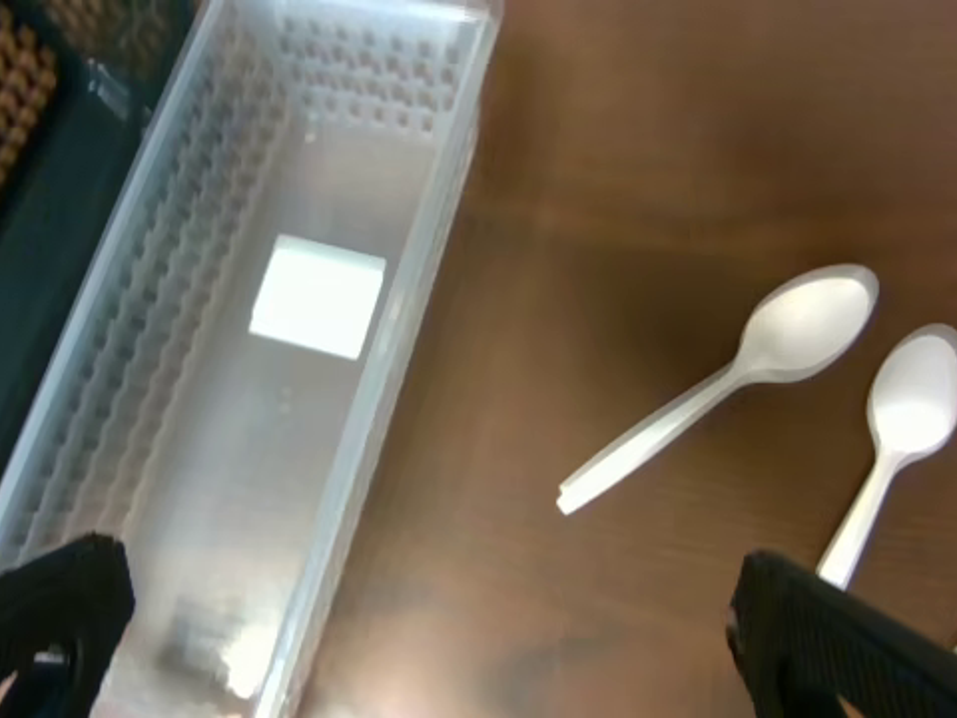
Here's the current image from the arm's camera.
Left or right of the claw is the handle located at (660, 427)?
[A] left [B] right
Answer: B
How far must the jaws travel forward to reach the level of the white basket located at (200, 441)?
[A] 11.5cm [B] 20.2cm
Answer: B
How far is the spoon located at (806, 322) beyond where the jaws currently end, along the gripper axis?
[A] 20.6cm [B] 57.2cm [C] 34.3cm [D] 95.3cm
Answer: A
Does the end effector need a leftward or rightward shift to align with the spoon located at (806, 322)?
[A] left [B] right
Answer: B
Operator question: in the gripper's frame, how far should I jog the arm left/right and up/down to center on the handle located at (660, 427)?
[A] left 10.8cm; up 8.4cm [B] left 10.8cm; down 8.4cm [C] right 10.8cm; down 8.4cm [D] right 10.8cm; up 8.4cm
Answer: C
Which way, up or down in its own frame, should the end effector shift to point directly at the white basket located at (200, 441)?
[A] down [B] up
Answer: A
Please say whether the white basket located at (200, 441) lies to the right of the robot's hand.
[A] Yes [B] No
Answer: B
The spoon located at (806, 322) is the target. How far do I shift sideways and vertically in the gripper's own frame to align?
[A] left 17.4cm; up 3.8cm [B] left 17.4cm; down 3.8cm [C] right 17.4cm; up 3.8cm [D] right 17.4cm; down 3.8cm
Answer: D
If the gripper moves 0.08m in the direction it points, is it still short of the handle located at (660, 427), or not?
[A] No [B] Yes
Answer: B
